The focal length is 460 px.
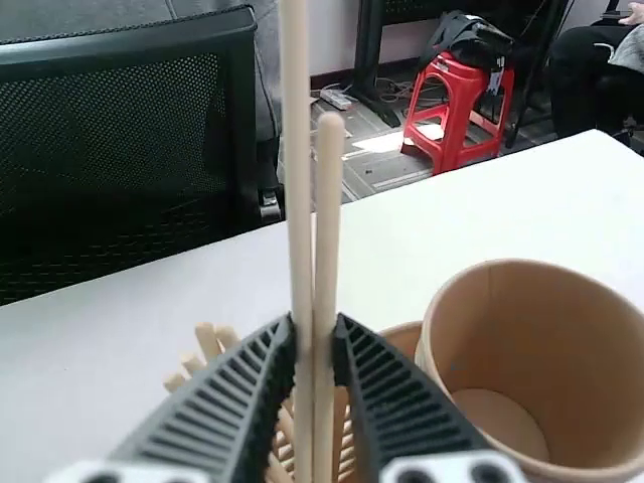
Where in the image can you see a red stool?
[458, 96]

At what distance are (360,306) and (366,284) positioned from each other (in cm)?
2.0

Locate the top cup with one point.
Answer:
(532, 372)

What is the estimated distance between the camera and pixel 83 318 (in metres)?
0.315

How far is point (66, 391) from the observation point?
28.1 centimetres

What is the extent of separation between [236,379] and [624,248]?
40.1 centimetres

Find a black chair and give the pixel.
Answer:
[121, 131]

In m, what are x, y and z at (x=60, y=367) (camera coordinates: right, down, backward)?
(-0.159, 0.084, -0.291)

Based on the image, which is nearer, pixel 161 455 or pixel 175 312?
pixel 161 455

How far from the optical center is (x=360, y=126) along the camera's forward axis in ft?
5.836

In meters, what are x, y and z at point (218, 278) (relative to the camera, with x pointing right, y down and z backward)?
(-0.069, 0.032, -0.344)

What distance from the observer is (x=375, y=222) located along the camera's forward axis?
1.272ft

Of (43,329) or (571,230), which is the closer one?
(43,329)

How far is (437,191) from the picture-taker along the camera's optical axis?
0.418 metres

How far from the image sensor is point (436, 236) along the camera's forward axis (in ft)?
1.250

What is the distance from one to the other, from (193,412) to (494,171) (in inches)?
16.28

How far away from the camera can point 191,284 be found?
1.111ft

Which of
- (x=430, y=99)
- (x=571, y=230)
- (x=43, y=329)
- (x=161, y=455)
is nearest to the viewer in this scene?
(x=161, y=455)

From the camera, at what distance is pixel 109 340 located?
30.4 cm
